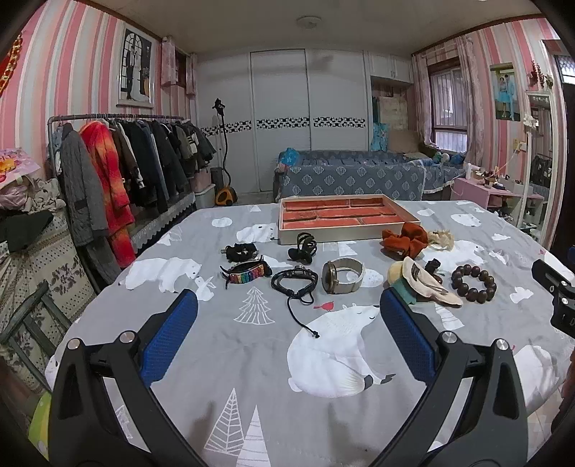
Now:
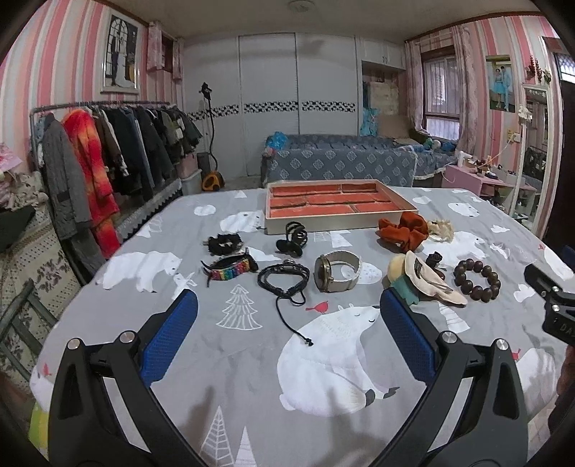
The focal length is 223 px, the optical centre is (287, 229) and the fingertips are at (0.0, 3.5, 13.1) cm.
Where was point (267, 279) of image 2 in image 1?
[280, 282]
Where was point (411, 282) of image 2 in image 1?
[408, 284]
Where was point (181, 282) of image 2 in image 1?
[202, 284]
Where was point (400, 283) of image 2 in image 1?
[398, 285]
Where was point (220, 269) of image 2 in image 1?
[237, 273]
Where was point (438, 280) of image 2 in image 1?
[435, 283]
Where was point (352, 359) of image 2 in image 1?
[353, 349]
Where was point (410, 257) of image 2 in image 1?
[408, 261]
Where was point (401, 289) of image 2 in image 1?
[400, 290]
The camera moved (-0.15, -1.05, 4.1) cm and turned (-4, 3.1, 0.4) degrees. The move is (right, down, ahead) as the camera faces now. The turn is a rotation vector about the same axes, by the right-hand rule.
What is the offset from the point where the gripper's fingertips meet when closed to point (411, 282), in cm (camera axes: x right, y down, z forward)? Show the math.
Match in image 1: (408, 284)
Lens distortion: noticeable, but triangulation still works here
Corrected for the turn = (408, 284) rotated by (4, -3.1, -0.4) degrees = (392, 266)
Shift in x = 392 − 411 = -19 px
Pixels from centre = 392 − 287 = 105 px
Depth = (focal length × move right − pixels from centre × move ahead) ÷ shift = (223 × (-0.15) − 105 × 4.1) ÷ (-19) = (-33.45 − 430.5) ÷ (-19) = -463.95 ÷ (-19) = 24.4 cm
Right of the camera ≈ 15.7 cm
Down from the camera ≈ 6.8 cm
From the fingertips = (right, down, depth) − fingertips = (15.7, 6.8, 24.4) − (0.0, 3.5, 13.1) = (15.7, 3.3, 11.3) cm
If I closed now, would that point be between the fingertips? no
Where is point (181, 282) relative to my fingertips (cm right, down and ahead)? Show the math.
Match in image 1: (202, 284)
Lens distortion: noticeable, but triangulation still works here
Corrected for the turn = (202, 284) rotated by (4, -3.1, -0.4) degrees = (190, 269)
Shift in y = 269 − 282 = -13 px
Pixels from centre = 269 − 229 = 40 px
Depth = (focal length × move down − pixels from centre × move ahead) ÷ shift = (223 × (-1.05) − 40 × 4.1) ÷ (-13) = (-234.15 − 164) ÷ (-13) = -398.15 ÷ (-13) = 30.6 cm
Right of the camera ≈ -16.1 cm
Down from the camera ≈ 8.1 cm
From the fingertips = (right, down, depth) − fingertips = (-16.1, 8.1, 30.6) − (0.0, 3.5, 13.1) = (-16.1, 4.6, 17.5) cm
If I closed now, would that point be between the fingertips? no
